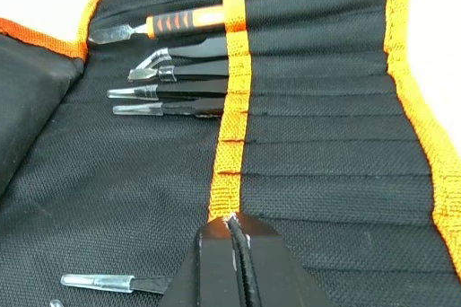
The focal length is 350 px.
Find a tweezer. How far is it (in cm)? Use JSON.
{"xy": [204, 108], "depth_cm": 13.9}
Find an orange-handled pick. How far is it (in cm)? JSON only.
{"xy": [204, 18], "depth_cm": 16.2}
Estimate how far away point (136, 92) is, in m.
0.155
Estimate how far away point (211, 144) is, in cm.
12.8
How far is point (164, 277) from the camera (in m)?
0.098
